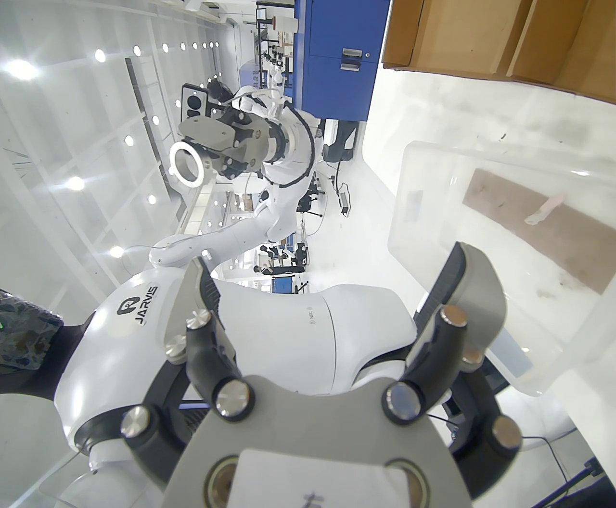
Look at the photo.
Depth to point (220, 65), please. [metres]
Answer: about 6.701 m
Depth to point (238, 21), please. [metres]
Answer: about 6.088 m
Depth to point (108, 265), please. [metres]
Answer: about 3.836 m
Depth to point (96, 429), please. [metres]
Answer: about 0.255 m
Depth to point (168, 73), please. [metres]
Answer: about 5.167 m
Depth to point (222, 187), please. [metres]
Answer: about 5.787 m
